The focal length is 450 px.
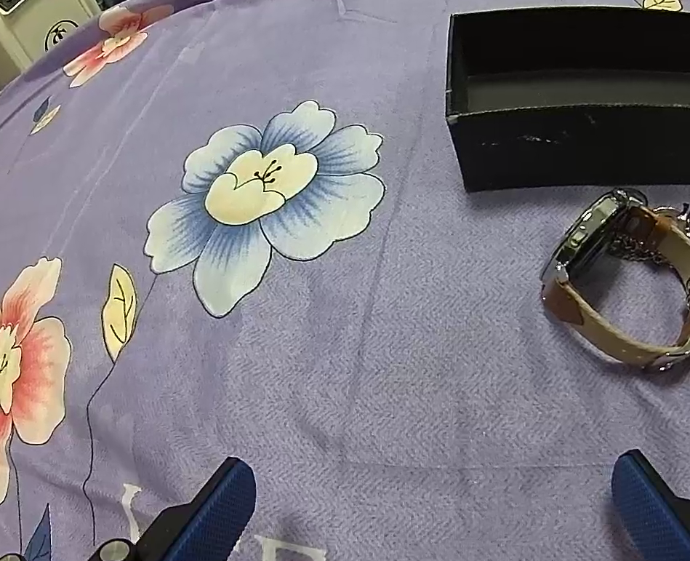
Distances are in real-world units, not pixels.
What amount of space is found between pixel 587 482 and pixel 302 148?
0.210 meters

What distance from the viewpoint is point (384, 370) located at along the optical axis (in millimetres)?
155

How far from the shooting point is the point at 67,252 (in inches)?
10.37

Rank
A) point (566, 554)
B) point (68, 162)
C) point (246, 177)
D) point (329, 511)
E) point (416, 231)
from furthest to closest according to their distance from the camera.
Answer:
1. point (68, 162)
2. point (246, 177)
3. point (416, 231)
4. point (329, 511)
5. point (566, 554)

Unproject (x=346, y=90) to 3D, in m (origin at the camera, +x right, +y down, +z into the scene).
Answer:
(-0.003, -0.117, 0.258)

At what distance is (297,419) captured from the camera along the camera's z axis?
0.507ft

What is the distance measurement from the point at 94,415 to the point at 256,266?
0.108 m

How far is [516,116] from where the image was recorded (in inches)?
5.76

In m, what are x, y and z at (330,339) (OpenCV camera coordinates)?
(-0.006, 0.022, 0.169)

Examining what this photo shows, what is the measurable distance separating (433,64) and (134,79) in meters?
0.307

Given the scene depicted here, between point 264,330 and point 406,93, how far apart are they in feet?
0.509

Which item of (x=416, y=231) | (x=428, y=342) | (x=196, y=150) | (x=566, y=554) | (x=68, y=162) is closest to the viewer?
(x=566, y=554)

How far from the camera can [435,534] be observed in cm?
12.0

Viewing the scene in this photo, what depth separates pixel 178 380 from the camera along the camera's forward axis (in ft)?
0.592

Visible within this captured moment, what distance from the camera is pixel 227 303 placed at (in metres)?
0.195

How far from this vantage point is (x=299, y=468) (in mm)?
144

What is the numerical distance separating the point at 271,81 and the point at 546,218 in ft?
0.712

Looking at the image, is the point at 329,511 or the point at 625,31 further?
the point at 625,31

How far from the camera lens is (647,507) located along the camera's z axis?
74 millimetres

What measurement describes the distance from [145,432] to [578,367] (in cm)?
17.3

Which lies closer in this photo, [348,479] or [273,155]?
[348,479]

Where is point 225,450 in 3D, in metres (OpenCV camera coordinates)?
(-0.047, 0.062, 0.155)

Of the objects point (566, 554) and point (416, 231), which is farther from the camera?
point (416, 231)
